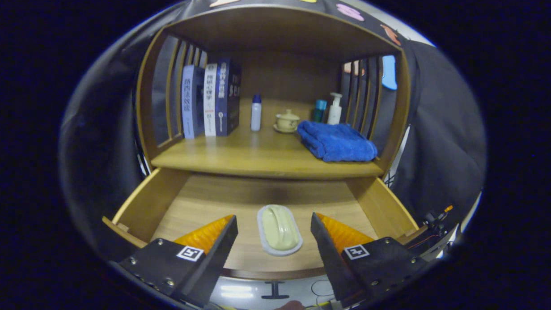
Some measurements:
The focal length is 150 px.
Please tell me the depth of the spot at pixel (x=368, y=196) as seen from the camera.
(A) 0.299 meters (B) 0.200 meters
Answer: (A) 0.299 meters
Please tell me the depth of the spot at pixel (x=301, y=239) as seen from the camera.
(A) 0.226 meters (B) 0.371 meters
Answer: (A) 0.226 meters
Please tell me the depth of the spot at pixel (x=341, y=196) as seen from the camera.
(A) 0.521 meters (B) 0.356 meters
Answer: (B) 0.356 meters
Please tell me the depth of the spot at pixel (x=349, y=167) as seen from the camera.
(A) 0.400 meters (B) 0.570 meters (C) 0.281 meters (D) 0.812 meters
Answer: (C) 0.281 meters
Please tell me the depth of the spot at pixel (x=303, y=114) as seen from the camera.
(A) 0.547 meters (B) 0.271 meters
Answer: (A) 0.547 meters
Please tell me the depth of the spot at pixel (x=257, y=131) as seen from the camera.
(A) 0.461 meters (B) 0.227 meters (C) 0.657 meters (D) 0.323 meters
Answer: (A) 0.461 meters
